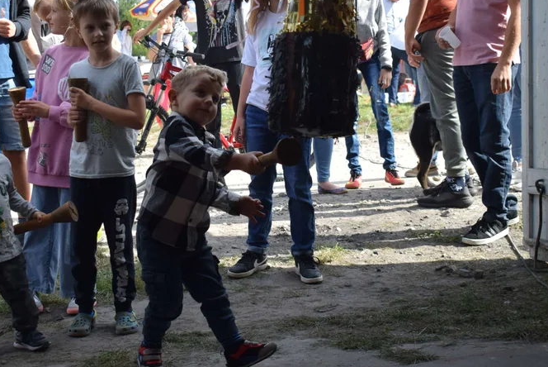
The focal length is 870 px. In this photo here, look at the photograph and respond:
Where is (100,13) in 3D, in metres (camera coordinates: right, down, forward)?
(-0.83, -0.81, 4.08)

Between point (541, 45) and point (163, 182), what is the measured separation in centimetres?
272

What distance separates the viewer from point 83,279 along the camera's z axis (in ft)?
13.7

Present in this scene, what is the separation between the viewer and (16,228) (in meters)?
3.77

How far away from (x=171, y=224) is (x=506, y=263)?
104 inches

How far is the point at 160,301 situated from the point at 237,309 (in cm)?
115

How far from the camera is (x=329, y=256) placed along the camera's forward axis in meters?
5.63

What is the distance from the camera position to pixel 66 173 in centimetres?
447

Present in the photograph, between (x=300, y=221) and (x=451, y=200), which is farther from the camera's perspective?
(x=451, y=200)

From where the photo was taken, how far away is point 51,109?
4347 millimetres

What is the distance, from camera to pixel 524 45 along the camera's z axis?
5.22 meters

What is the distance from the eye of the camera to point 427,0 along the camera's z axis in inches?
258

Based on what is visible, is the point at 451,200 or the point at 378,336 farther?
the point at 451,200

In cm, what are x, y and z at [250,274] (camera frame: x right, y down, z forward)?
(-14, 55, 524)

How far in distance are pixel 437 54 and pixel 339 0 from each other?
454 centimetres

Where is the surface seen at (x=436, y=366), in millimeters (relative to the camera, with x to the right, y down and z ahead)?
(592, 665, 3213)

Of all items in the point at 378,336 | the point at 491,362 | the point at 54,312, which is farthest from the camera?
the point at 54,312

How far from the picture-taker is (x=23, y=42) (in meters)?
5.39

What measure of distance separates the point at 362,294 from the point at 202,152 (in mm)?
1822

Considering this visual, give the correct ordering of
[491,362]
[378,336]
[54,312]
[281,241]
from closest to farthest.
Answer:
1. [491,362]
2. [378,336]
3. [54,312]
4. [281,241]

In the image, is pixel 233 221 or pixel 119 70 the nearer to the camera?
pixel 119 70

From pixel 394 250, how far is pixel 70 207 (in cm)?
282

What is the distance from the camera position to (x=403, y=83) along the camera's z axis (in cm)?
2103
